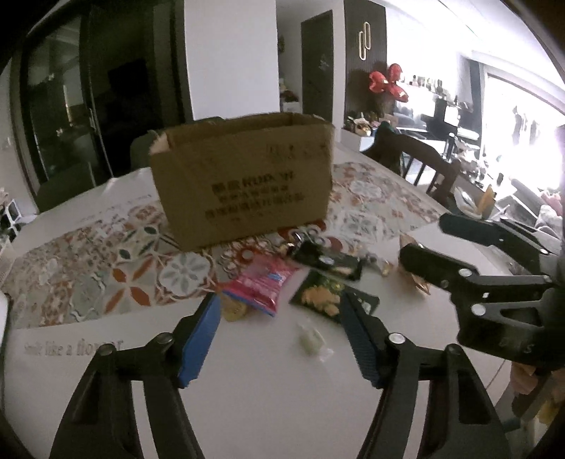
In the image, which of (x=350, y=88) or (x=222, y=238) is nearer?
(x=222, y=238)

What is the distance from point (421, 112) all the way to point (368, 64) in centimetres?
128.4

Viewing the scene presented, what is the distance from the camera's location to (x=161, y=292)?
24.1cm

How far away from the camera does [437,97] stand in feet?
7.414

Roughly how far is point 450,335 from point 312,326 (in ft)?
0.551

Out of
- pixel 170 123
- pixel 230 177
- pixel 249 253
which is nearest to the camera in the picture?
pixel 230 177

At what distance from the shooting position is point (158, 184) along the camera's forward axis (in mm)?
217

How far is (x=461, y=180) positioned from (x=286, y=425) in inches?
84.11

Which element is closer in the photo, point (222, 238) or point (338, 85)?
point (222, 238)

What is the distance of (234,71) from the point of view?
3.463ft

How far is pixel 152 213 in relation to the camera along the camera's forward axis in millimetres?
384

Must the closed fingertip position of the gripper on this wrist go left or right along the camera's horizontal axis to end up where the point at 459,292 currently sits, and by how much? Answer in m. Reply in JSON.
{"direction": "right", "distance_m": 0.086}

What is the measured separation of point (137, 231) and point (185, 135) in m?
0.194

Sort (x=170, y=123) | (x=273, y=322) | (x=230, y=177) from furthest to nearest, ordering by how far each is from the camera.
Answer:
(x=170, y=123) > (x=230, y=177) > (x=273, y=322)

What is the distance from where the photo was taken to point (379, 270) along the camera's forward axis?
25.2 cm

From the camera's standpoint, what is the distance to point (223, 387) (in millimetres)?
160

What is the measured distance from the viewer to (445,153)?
2.661 m

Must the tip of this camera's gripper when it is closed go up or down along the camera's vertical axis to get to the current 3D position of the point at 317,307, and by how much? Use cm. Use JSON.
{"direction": "down", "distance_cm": 3.5}

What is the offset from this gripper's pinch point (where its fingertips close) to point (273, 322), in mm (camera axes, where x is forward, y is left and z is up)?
(82, 6, -51)

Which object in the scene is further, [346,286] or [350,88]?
[350,88]

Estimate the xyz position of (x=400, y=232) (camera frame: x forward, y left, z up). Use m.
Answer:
(0.314, -0.196, 0.012)

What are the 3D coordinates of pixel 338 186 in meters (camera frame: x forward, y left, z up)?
(0.430, -0.121, 0.111)

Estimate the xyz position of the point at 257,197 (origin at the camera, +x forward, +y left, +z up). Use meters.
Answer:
(0.272, 0.028, 0.053)

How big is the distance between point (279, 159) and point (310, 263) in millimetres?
131

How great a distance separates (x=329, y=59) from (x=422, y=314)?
10.275ft

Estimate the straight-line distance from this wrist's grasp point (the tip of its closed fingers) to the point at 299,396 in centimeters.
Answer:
10.6

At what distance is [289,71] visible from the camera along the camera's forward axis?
303.0 centimetres
